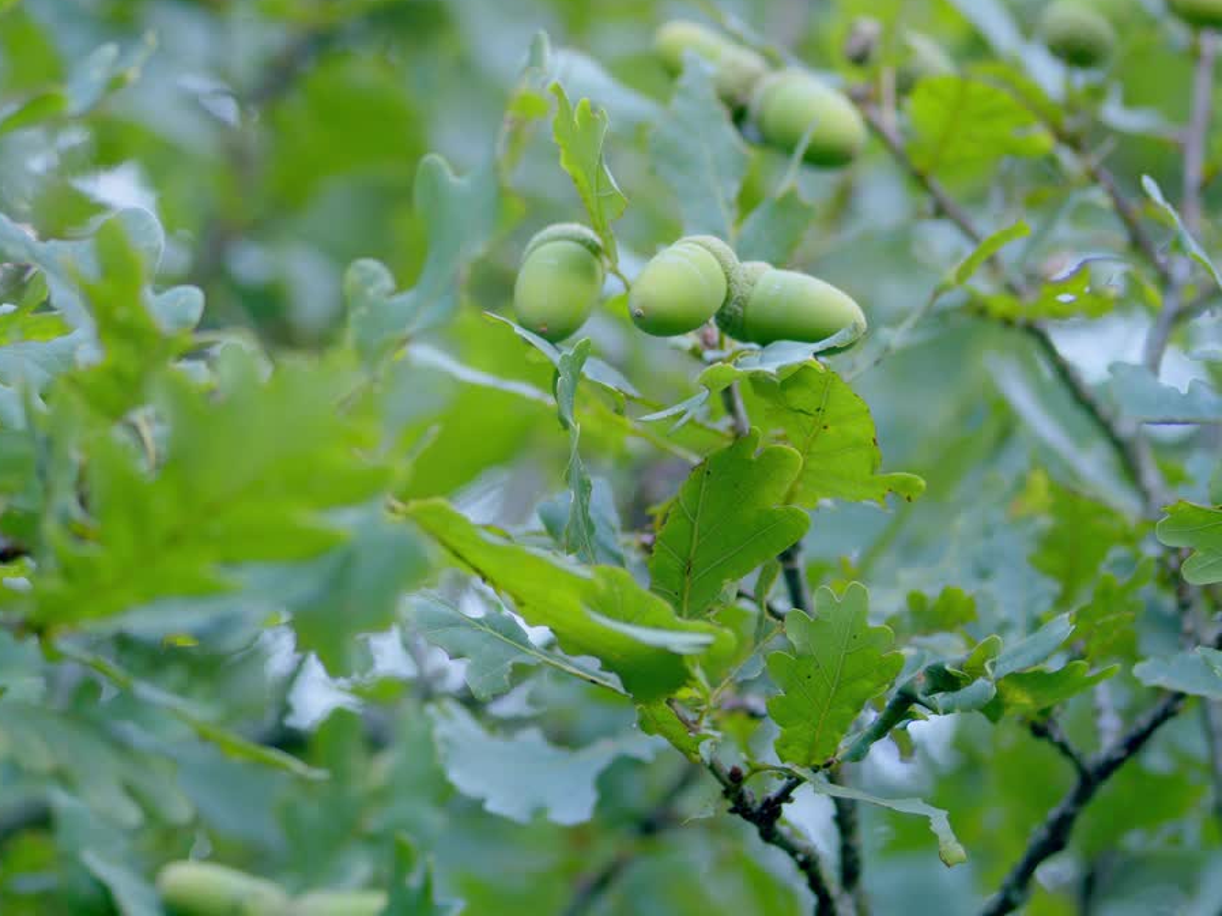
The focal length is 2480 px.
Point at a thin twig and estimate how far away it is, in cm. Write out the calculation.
Pixel: (1034, 327)
Opposite edges: (871, 104), (1153, 498)
Size in the image = √((1153 - 871)² + (498 - 104)²) = 485 px
True size ≈ 12.1 cm
Depth = focal length × true size / size in the image = 2480 × 12.1 / 485 = 61.9 cm
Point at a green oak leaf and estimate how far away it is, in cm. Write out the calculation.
Pixel: (579, 603)
Opposite edges: (400, 508), (686, 666)
Size in the image = √((686 - 400)² + (666 - 508)²) = 327 px
True size ≈ 5.8 cm
Depth = focal length × true size / size in the image = 2480 × 5.8 / 327 = 44.0 cm
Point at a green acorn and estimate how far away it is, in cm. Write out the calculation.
Pixel: (785, 306)
Opposite edges: (725, 301), (863, 313)
Size in the image = √((863 - 725)² + (313 - 301)²) = 139 px
True size ≈ 2.7 cm
Depth = focal length × true size / size in the image = 2480 × 2.7 / 139 = 48.2 cm
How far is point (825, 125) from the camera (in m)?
0.570
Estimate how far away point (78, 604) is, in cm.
38.8
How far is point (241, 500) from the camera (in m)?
0.383
